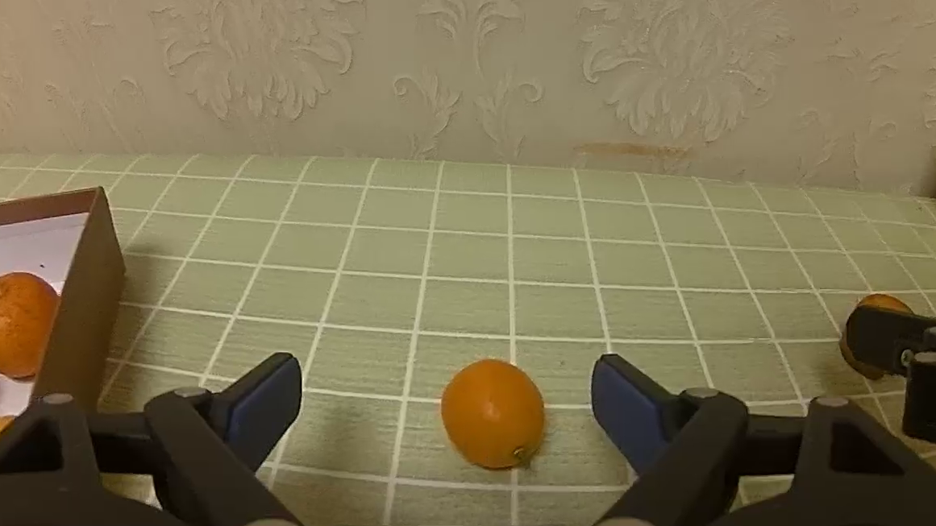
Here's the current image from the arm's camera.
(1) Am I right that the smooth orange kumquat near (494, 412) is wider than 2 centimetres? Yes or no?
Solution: Yes.
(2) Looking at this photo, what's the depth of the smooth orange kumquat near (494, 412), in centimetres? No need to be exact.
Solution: 17 centimetres.
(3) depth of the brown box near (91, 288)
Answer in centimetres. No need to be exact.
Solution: 20 centimetres.
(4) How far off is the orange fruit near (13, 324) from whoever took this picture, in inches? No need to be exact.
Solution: 7 inches.
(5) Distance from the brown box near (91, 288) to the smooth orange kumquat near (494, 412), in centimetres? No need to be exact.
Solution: 16 centimetres.
